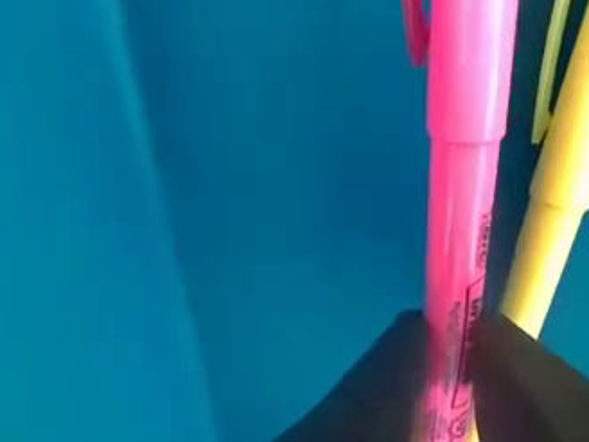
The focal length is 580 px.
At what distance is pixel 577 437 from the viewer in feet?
0.190

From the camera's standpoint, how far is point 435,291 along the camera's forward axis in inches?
3.64

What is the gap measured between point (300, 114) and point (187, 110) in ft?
0.072

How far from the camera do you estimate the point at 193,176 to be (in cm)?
12.3

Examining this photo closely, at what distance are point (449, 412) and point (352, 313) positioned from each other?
0.119 ft

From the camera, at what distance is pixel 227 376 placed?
0.140 m

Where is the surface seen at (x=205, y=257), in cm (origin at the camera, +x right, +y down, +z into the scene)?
(-1.8, 0.8, 13.0)

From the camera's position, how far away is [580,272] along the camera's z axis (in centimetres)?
11.7

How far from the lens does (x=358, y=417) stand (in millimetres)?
64

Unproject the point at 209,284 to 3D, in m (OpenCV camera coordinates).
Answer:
(-0.018, 0.014, 0.132)

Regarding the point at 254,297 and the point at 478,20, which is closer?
the point at 478,20

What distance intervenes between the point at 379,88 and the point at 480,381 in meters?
0.057

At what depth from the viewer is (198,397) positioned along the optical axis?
5.57 inches

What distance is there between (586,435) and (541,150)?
0.206 feet

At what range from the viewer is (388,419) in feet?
0.210

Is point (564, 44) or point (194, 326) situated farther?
point (194, 326)

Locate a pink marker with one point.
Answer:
(458, 180)

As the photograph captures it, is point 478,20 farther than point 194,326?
No
